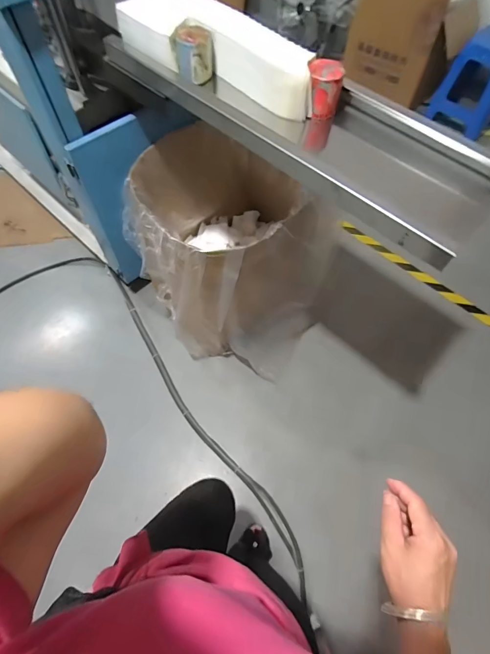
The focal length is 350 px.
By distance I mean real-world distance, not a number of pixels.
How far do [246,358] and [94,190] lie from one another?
81.7 cm

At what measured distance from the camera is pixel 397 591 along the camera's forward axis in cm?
34.7

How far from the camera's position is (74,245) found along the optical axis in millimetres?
1718

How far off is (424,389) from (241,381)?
2.434ft

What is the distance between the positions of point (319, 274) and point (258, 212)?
42.9 cm

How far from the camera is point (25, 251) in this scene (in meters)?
1.711

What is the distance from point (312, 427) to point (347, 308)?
551 millimetres

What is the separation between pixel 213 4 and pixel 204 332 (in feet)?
3.078

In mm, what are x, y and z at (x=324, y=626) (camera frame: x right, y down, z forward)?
(268, 1009, 1190)

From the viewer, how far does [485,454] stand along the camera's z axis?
128.7 cm

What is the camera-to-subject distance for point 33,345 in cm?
164.2

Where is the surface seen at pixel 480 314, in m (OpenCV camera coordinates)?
(1.060, -0.056, 1.586)

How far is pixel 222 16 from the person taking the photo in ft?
2.820

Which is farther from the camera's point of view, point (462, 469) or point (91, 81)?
point (462, 469)

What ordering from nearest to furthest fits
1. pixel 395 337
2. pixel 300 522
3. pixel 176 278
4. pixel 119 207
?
pixel 176 278, pixel 119 207, pixel 300 522, pixel 395 337

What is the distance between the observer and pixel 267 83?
858 mm

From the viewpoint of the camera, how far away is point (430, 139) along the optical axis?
793mm

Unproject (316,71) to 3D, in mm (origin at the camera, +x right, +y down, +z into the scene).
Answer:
(157, -563, 779)

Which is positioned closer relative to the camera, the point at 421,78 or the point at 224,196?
the point at 224,196

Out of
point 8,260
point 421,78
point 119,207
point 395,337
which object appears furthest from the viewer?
point 421,78

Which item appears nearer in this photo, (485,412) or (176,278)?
(176,278)

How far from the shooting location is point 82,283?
171.7cm

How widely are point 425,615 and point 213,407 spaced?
3.838 ft
